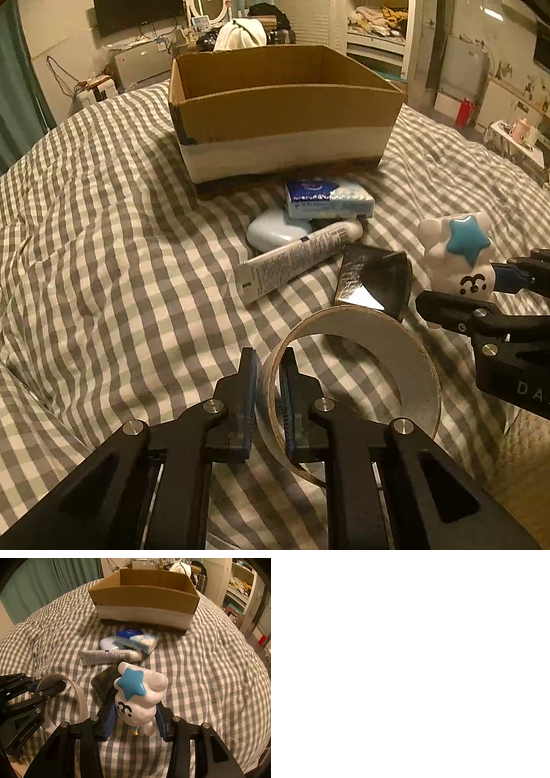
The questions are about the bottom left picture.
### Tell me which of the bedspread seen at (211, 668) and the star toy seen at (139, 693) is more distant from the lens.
bedspread

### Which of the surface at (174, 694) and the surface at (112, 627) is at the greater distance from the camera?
surface at (112, 627)

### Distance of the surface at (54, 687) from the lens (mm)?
114

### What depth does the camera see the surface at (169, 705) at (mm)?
143

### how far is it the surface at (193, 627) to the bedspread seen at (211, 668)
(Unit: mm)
110

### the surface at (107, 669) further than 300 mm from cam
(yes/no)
no

